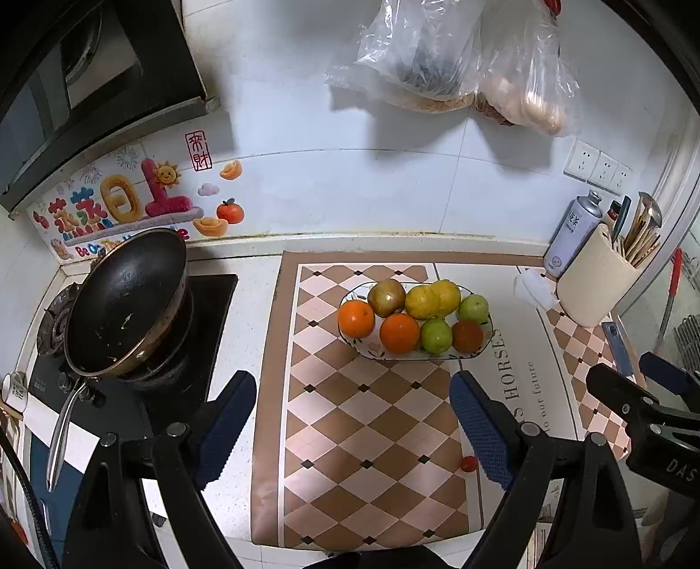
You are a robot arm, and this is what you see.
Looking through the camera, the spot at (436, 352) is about 40.1 centimeters away.
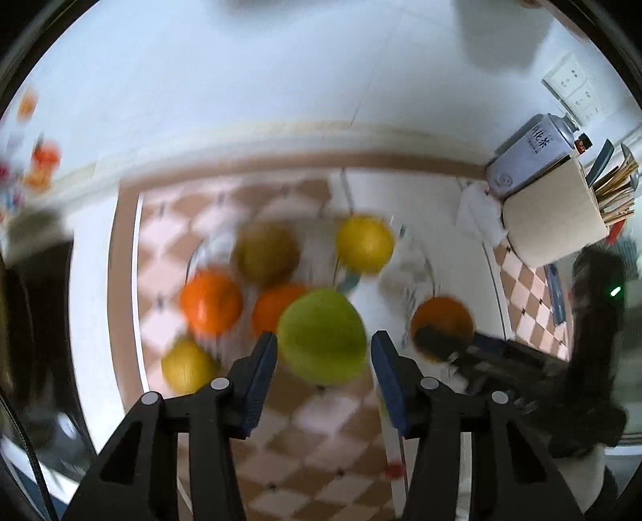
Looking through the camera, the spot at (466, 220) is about 34.4 centimeters away.
